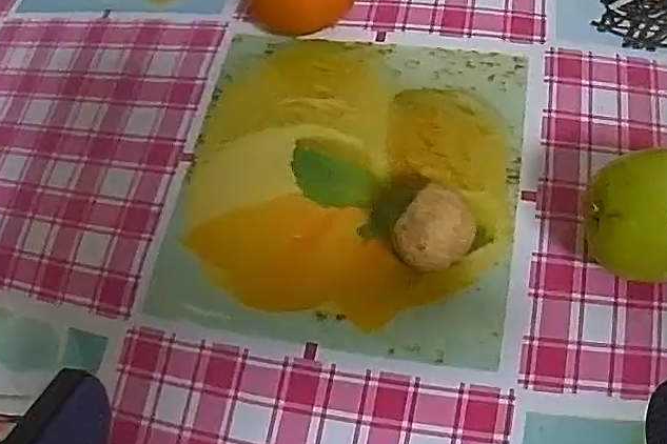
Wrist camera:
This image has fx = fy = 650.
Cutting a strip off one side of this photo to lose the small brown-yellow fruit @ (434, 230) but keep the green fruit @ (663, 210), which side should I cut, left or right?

Left.

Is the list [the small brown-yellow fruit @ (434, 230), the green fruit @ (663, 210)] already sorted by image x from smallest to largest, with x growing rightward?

Yes.

